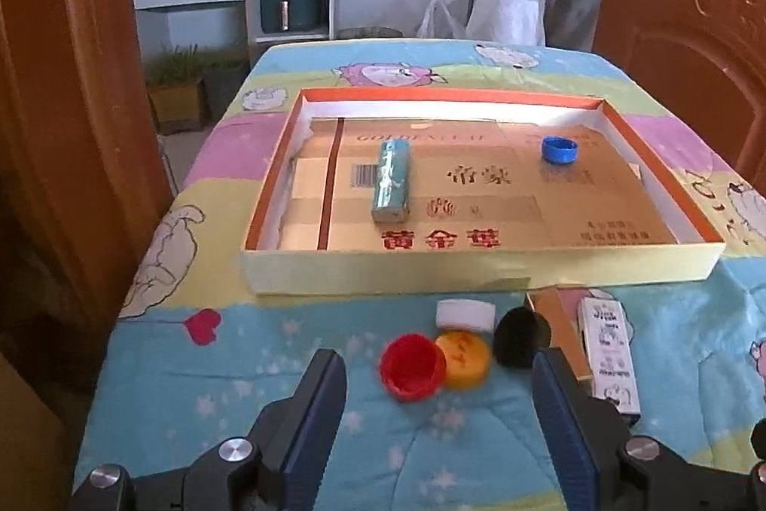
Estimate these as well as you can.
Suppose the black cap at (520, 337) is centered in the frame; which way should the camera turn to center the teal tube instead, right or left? left
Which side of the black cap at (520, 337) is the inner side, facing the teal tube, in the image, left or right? left
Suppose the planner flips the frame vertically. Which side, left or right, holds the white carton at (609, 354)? right
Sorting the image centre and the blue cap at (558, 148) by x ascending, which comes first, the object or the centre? the centre
